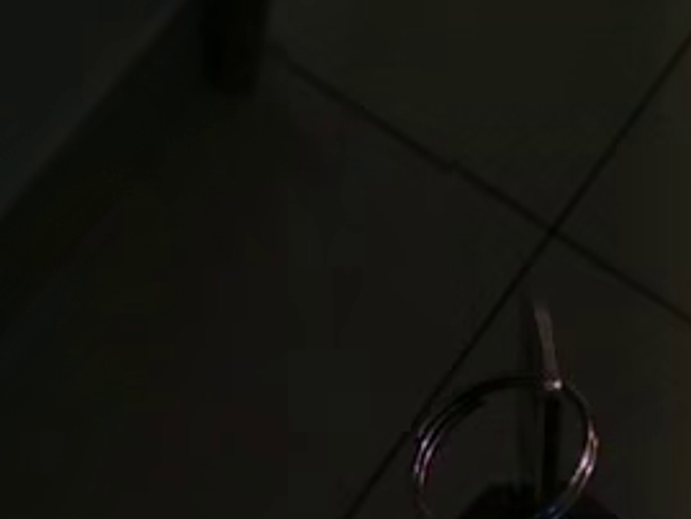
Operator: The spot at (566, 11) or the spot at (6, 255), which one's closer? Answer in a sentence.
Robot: The spot at (6, 255) is in front.
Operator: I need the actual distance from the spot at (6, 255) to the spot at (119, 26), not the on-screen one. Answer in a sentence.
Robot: They're about 160mm apart.
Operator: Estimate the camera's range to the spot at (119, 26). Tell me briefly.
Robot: Looks like 645mm.
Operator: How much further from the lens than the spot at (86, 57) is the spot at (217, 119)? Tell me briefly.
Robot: Just about 131mm.
